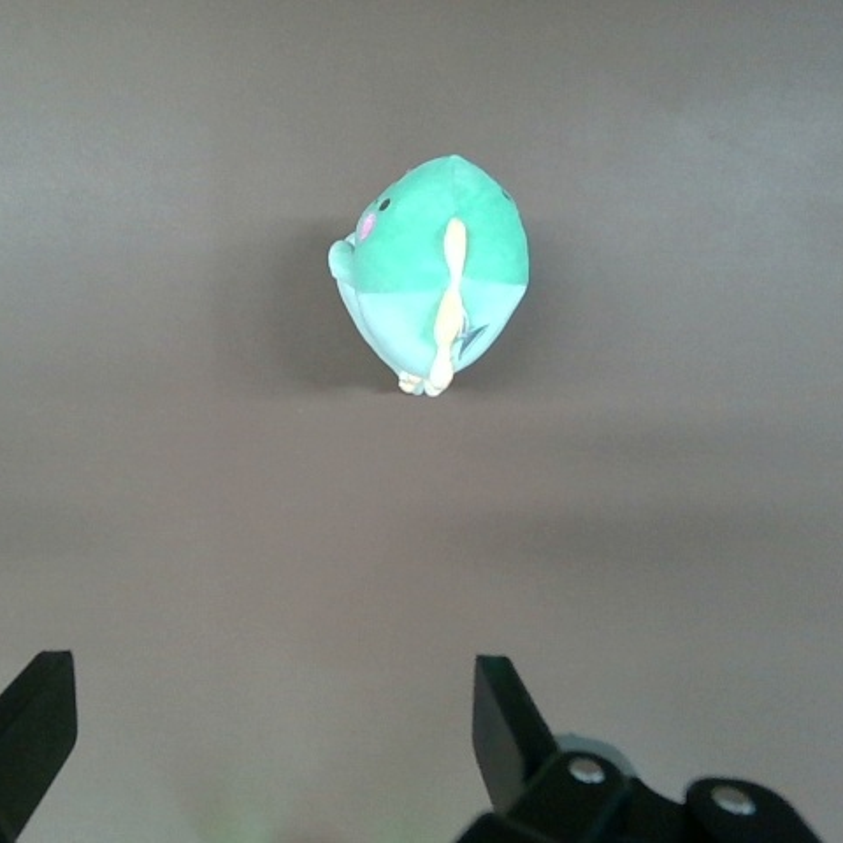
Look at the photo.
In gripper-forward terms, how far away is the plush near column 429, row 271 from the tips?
22.0 cm
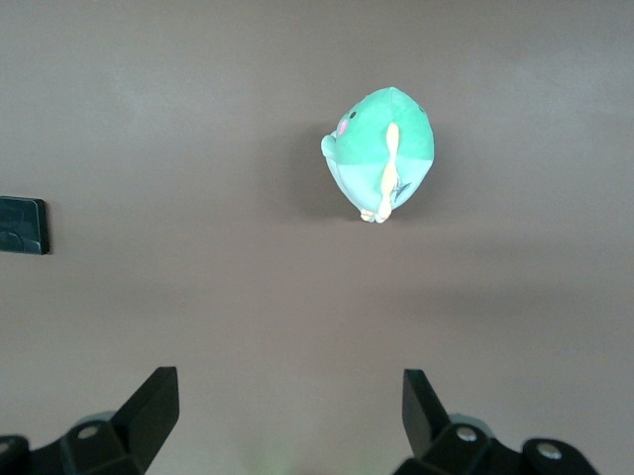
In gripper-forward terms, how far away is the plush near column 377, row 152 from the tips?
22.0 cm
